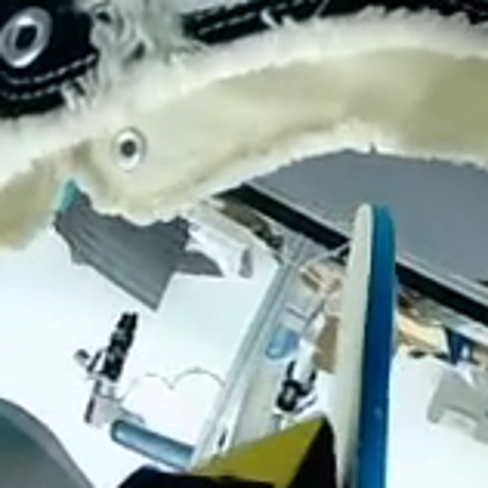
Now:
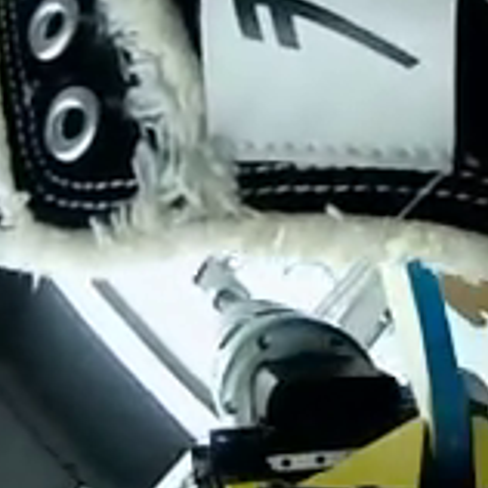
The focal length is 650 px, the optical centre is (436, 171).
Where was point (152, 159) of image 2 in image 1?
[109, 29]
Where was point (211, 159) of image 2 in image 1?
[159, 14]
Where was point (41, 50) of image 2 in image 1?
out of view
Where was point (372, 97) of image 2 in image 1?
out of view
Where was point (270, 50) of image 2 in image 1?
out of view
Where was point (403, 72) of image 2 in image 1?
out of view
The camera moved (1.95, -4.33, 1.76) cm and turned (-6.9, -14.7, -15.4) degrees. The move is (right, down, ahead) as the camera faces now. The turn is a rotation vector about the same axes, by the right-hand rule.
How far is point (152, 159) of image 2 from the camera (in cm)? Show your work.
In image 1: (109, 29)
Lens distortion: too large to triangulate
Depth: about 8.3 cm
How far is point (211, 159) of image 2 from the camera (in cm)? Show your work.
In image 1: (159, 14)
Lens distortion: too large to triangulate
Depth: about 8.3 cm
